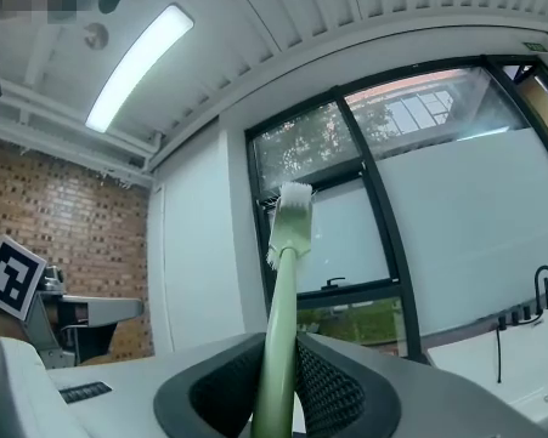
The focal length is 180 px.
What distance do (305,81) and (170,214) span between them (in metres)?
1.81

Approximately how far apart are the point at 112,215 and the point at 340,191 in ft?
7.70

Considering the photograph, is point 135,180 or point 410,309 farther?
point 135,180

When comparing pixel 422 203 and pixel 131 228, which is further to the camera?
pixel 131 228

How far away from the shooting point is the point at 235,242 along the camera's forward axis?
1.24 metres

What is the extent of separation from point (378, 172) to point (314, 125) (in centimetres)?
74.4

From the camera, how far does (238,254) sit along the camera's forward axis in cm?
123.6

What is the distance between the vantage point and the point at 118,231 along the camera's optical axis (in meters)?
1.73

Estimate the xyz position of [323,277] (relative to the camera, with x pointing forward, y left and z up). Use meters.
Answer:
(1.237, -0.355, -0.413)

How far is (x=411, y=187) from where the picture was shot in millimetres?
1067

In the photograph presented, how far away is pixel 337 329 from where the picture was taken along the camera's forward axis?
1.10 metres

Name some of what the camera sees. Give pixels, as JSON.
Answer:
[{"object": "handle", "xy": [280, 328]}]

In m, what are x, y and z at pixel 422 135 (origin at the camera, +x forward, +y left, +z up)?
(1.090, -1.086, 0.652)

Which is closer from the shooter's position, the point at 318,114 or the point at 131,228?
the point at 318,114

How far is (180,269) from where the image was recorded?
1.53m

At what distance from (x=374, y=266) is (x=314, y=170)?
86.1cm

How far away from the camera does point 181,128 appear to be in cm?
183.9

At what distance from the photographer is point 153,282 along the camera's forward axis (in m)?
1.78
